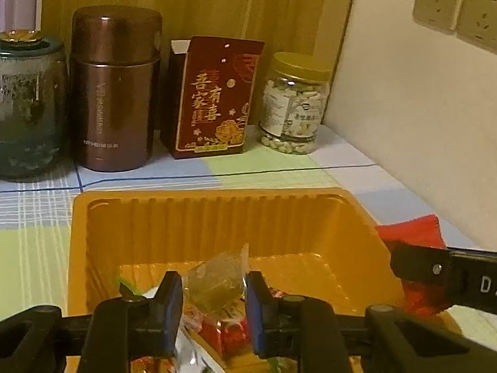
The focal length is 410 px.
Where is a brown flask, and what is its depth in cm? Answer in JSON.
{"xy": [116, 41], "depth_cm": 42.5}
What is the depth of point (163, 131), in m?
0.560
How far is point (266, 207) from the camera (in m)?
0.380
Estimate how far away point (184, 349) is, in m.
0.263
